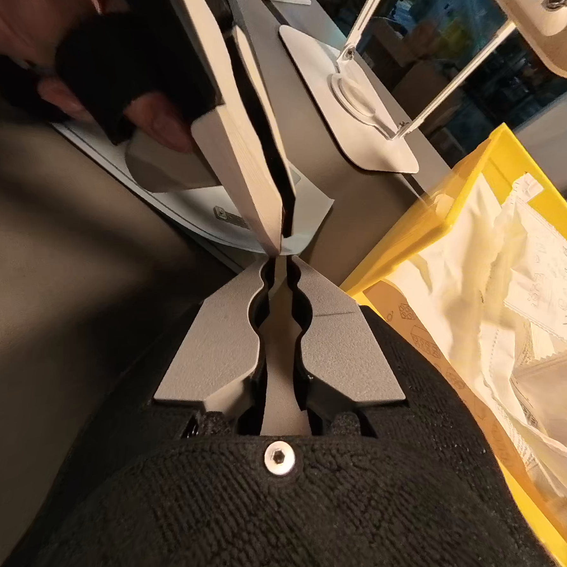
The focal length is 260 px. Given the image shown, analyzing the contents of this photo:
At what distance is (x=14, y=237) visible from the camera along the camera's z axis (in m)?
0.113

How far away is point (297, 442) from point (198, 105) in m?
0.099

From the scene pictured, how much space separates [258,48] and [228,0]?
0.676 ft

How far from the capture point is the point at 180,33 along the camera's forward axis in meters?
0.070

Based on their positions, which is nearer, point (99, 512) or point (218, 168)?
point (99, 512)

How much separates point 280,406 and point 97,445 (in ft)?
0.337

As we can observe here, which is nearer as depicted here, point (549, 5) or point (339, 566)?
point (339, 566)

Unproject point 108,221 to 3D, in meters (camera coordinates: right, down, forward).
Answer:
(-0.093, -0.033, 0.135)

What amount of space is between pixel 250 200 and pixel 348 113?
0.296 m

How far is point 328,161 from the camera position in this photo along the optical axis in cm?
26.3

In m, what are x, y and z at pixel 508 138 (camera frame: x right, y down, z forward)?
(0.229, -0.148, 0.261)

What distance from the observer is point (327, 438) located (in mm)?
54

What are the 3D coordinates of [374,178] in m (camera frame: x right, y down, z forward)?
(0.106, -0.124, 0.298)

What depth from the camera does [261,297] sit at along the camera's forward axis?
10.3 cm

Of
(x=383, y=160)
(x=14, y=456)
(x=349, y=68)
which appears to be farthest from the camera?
(x=349, y=68)

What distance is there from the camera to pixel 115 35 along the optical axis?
0.257ft

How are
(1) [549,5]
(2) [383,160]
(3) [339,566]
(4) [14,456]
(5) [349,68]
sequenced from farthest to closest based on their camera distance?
(5) [349,68] → (2) [383,160] → (1) [549,5] → (4) [14,456] → (3) [339,566]

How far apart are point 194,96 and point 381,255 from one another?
0.401 ft

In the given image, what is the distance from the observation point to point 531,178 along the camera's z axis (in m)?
0.217

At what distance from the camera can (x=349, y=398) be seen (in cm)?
6.5

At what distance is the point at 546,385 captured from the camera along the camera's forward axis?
0.514 feet

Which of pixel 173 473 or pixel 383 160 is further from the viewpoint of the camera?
pixel 383 160

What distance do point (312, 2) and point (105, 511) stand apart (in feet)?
2.071
